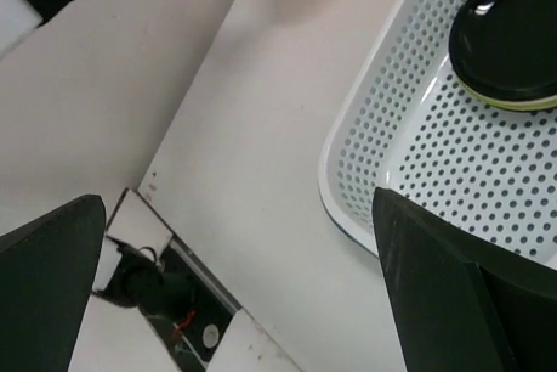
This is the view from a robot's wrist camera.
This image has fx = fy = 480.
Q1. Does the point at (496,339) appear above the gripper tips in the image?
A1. No

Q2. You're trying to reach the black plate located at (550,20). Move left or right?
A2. Right

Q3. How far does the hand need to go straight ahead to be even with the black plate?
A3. 25.7 cm

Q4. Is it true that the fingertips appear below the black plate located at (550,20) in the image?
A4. Yes

